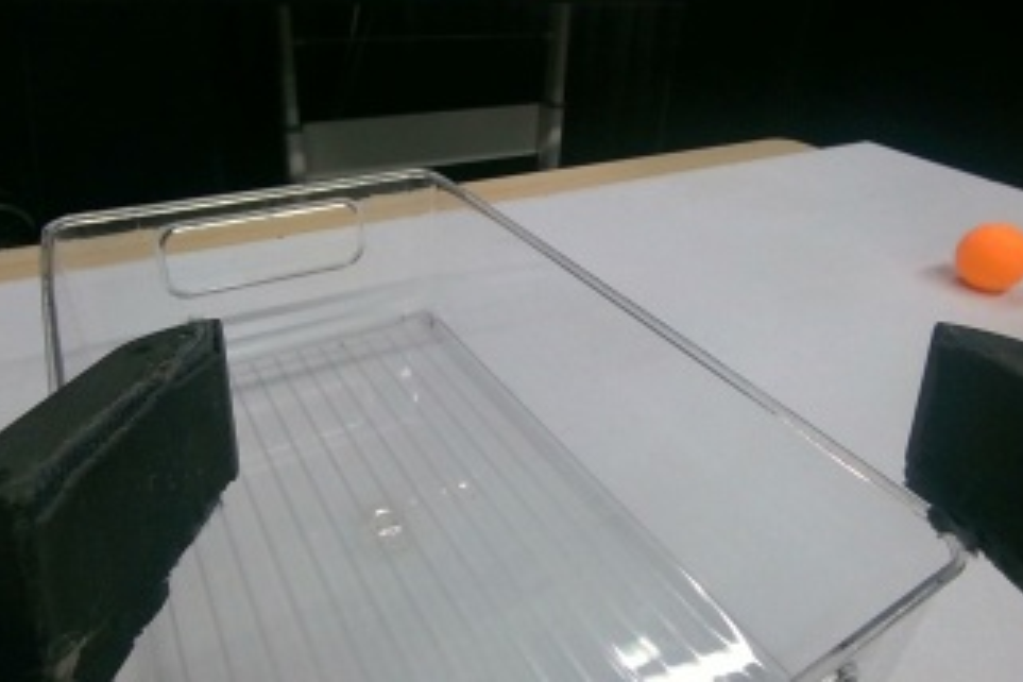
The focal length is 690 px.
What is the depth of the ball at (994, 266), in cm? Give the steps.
Physical size ~ 4.4 cm
Edges: (994, 221), (994, 294)
Size in the image = 294 - 221 = 73 px
Depth = focal length * physical size / size in the image = 690 * 4.4 / 73 = 41.6 cm
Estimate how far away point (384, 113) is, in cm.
180.6
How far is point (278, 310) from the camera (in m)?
0.358
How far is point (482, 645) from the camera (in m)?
0.201
